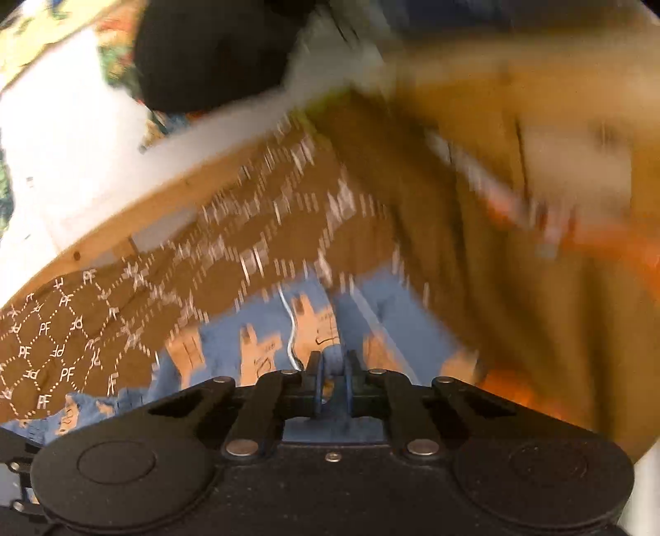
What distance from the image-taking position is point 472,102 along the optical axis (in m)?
0.291

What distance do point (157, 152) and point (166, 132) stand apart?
0.046m

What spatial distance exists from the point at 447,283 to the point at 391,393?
152mm

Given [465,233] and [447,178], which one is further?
[447,178]

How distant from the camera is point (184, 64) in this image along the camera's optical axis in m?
0.258

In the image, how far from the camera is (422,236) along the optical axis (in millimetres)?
248

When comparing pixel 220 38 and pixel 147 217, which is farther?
pixel 147 217

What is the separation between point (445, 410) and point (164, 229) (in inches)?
23.14

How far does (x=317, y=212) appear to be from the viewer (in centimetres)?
30.0

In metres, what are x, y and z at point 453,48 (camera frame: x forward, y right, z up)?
(0.264, 0.141, 0.278)

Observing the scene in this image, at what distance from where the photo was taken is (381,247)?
0.844 ft

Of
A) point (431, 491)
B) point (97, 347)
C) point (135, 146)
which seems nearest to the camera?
point (431, 491)

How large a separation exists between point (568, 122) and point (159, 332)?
1.592ft

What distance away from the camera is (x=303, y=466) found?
51 mm

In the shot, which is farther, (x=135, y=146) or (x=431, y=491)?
(x=135, y=146)

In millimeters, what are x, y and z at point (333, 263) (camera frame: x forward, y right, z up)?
(268, 0, 19)

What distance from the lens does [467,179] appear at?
246 millimetres

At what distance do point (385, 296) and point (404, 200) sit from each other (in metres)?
0.097

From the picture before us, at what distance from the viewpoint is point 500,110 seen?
0.855 ft

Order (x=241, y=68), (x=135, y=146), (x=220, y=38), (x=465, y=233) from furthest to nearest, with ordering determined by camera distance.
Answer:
(x=135, y=146), (x=241, y=68), (x=220, y=38), (x=465, y=233)

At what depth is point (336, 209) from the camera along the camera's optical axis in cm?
28.9

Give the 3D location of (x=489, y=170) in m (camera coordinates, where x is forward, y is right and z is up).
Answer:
(0.304, 0.177, 0.130)

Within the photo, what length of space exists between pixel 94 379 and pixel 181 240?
0.263 metres
